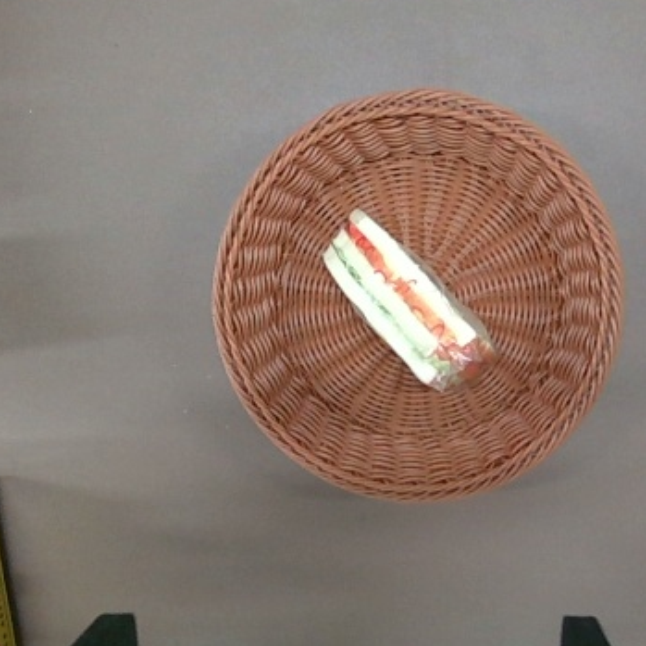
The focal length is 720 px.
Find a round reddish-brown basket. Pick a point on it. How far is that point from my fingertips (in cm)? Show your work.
Where the fingertips would meet: at (355, 626), depth ≈ 16.3 cm
Round reddish-brown basket: at (273, 321), depth ≈ 55.5 cm
Forward = object depth - fingertip depth = 55.5 - 16.3 = 39.2 cm
Right of the fingertips ≈ -9.3 cm
Down from the fingertips ≈ -11.1 cm
Total distance = sqrt(forward^2 + right^2 + down^2) = sqrt(39.2^2 + (-9.3)^2 + (-11.1)^2) = 41.8 cm
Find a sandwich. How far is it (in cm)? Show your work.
Pixel: (408, 302)
Edges: (374, 330), (430, 273)
Size in pixels = sqrt((430 - 374)^2 + (330 - 273)^2) = 80 px
Physical size ≈ 5.2 cm
Depth = focal length * physical size / size in pixels = 720 * 5.2 / 80 = 46.8 cm
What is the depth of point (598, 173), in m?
0.545
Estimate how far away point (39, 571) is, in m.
0.623
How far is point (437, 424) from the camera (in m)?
0.573
